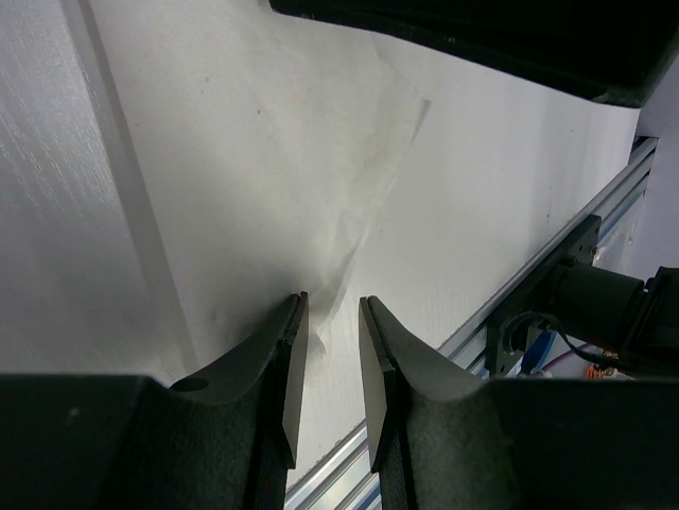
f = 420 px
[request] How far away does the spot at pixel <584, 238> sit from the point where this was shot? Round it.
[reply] Approximately 15 in.
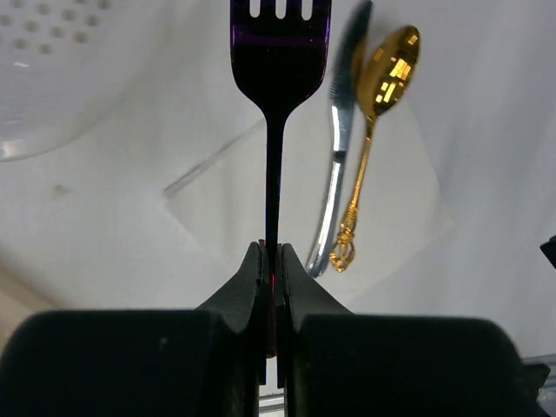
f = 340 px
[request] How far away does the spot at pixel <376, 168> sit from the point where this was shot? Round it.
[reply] Approximately 12 in.
